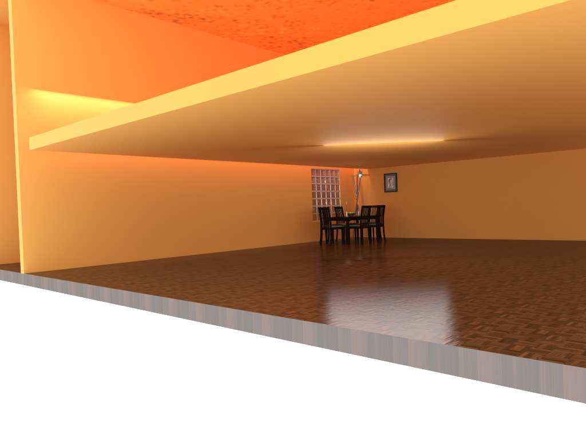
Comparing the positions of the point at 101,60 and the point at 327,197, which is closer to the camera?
the point at 101,60

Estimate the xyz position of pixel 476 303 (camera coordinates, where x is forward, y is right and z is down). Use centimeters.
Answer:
(398, 144, 66)

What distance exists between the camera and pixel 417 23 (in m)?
2.89

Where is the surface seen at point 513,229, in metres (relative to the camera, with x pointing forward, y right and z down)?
(10.36, 4.49, 0.20)

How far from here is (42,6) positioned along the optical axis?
24.4 ft

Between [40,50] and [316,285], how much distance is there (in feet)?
18.1

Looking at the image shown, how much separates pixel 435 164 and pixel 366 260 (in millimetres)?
5031

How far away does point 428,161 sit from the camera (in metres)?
11.1

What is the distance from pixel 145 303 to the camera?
5022 mm

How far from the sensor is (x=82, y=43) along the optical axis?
25.9ft

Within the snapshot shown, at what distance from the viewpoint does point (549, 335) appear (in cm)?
295

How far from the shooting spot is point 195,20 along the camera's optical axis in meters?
9.03

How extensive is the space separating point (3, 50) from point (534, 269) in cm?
915

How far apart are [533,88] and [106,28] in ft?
21.9

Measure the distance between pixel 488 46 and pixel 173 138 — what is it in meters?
4.22

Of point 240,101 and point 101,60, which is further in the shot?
point 101,60

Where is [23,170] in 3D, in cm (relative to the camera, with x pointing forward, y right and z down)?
(724, -384, -70)

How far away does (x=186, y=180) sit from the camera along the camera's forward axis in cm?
927

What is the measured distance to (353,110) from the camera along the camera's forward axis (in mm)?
4875

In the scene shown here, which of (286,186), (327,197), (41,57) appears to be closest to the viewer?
(41,57)

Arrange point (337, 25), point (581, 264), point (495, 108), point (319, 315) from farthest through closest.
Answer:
point (337, 25) > point (581, 264) > point (495, 108) > point (319, 315)

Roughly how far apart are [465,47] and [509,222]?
26.9 feet
